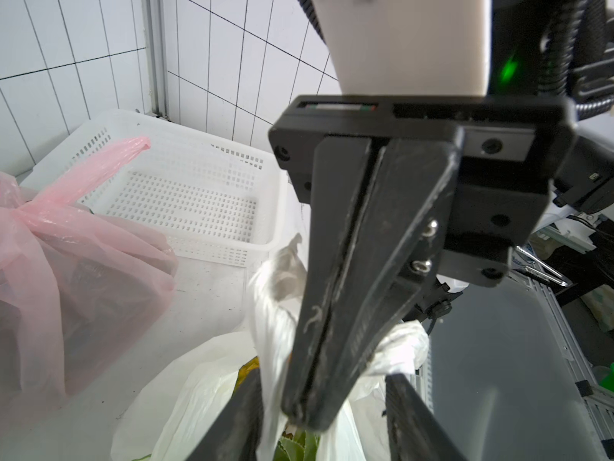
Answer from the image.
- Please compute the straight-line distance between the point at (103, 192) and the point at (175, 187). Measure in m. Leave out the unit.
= 0.122
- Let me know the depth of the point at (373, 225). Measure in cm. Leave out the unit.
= 7.3
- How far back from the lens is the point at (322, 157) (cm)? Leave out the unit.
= 8.6
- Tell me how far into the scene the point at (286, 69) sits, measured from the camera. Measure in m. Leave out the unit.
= 0.596
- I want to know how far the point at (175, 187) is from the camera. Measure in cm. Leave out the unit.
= 56.1
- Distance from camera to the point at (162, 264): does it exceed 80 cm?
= no
